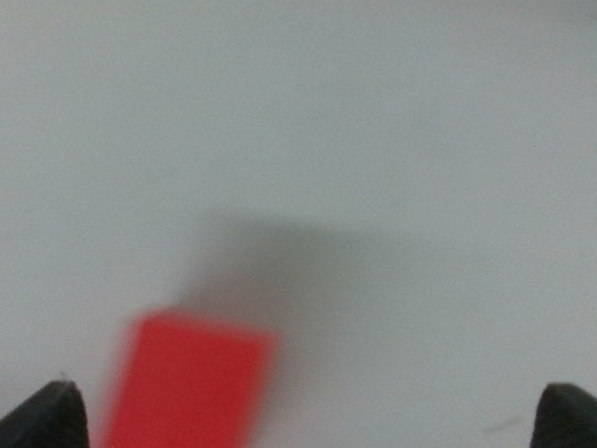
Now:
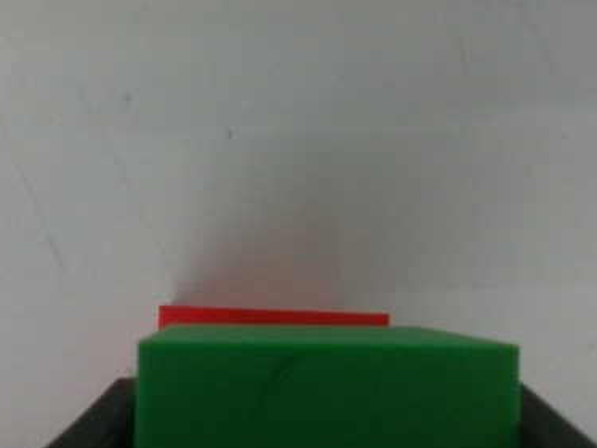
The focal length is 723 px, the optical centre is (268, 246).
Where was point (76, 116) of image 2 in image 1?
[98, 178]
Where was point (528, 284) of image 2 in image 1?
[384, 334]
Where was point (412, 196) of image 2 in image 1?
[311, 261]
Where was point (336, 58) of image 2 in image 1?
[275, 162]
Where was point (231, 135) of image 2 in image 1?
[196, 203]
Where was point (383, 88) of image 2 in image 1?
[303, 186]
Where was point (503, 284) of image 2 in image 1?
[365, 331]
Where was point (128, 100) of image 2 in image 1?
[133, 172]
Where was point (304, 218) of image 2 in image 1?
[235, 265]
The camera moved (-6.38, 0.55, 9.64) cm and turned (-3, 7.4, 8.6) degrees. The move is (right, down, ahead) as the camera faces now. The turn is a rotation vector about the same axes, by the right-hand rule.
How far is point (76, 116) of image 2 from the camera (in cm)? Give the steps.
Same point in image 1: (98, 178)
Lens distortion: small
Corrected for the turn = (98, 178) rotated by (3, -7.4, -8.6) degrees = (-17, 171)
Disparity in x = -17 - 76 = -93 px
Pixels from centre = -17 - 268 = -285 px
Depth = (focal length * move right - pixels from centre * move ahead) / disparity = (723 * (-6.38) - (-285) * 9.64) / (-93) = (-4612.74 - (-2747.4)) / (-93) = -1865.34 / (-93) = 20.1 cm
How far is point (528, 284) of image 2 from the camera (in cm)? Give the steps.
Same point in image 1: (384, 334)
Lens distortion: small
Corrected for the turn = (384, 334) rotated by (3, -7.4, -8.6) degrees = (298, 284)
Disparity in x = 298 - 528 = -230 px
Pixels from centre = 298 - 268 = 30 px
Depth = (focal length * move right - pixels from centre * move ahead) / disparity = (723 * (-6.38) - 30 * 9.64) / (-230) = (-4612.74 - 289.2) / (-230) = -4901.94 / (-230) = 21.3 cm
